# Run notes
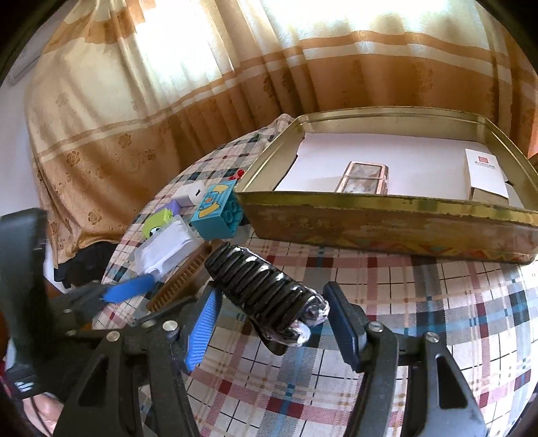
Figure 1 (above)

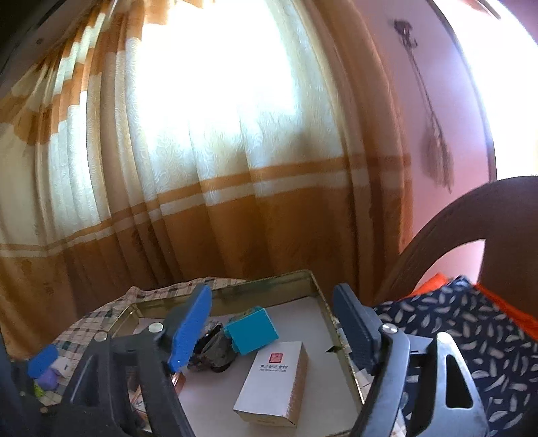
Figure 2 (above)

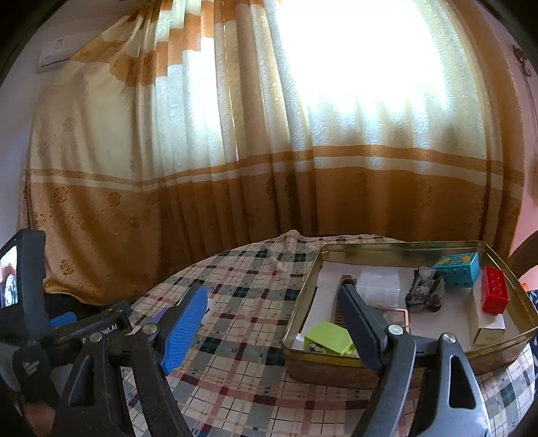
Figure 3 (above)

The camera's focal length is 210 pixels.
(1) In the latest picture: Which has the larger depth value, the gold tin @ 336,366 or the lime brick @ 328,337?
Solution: the lime brick
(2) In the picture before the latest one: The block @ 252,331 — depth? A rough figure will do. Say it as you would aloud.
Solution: seventeen centimetres
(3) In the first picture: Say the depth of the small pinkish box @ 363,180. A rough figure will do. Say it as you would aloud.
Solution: sixteen centimetres
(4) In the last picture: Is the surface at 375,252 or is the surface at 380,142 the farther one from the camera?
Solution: the surface at 380,142
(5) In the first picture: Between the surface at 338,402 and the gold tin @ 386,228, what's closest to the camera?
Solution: the surface at 338,402
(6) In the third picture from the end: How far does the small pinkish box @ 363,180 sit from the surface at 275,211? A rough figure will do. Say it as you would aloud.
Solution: eight centimetres
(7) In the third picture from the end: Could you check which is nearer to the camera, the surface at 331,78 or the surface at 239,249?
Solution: the surface at 239,249
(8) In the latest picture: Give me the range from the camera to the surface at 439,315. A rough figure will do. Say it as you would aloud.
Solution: seventeen centimetres
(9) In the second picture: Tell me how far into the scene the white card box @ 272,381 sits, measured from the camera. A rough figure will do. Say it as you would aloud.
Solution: thirteen centimetres
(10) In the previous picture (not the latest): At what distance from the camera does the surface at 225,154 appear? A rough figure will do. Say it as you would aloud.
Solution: fifty centimetres
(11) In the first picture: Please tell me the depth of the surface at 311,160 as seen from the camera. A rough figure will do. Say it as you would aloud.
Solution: twenty-five centimetres
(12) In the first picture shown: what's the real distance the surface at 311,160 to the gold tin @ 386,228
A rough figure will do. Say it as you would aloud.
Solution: sixteen centimetres
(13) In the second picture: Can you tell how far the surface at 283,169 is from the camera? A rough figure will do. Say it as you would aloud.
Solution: forty-eight centimetres
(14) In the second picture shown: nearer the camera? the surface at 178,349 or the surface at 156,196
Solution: the surface at 178,349
